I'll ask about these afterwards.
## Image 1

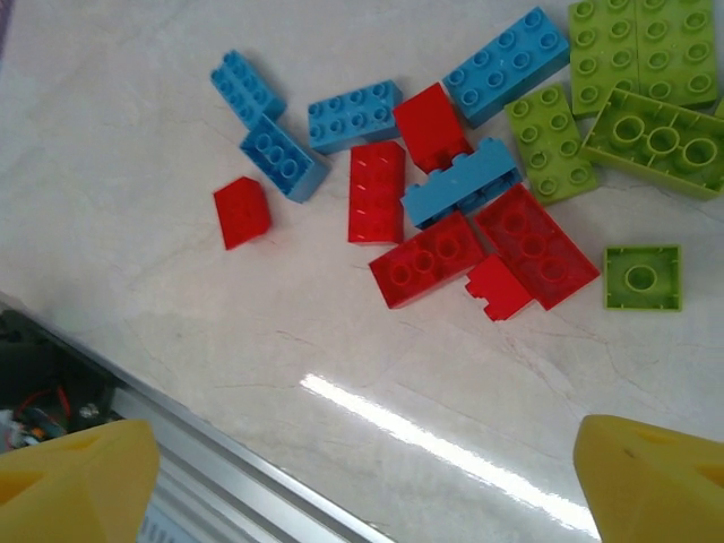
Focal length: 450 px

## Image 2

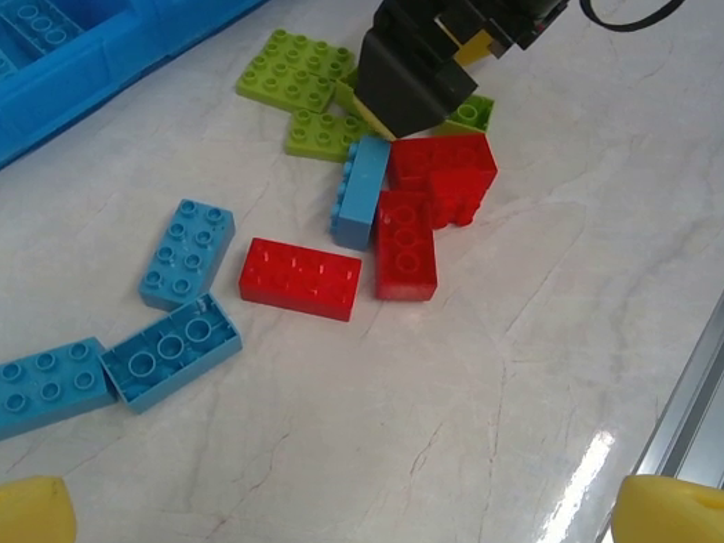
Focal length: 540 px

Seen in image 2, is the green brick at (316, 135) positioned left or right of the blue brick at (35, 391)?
Right

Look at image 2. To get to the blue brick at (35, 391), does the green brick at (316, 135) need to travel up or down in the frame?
Down

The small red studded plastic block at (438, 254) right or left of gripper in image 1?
Right

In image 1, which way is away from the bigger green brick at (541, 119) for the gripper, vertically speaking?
Down

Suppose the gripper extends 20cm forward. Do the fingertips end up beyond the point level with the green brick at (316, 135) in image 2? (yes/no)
No

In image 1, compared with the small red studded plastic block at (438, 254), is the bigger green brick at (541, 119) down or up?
Up

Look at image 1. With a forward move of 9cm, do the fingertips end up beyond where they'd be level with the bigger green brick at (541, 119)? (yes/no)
No

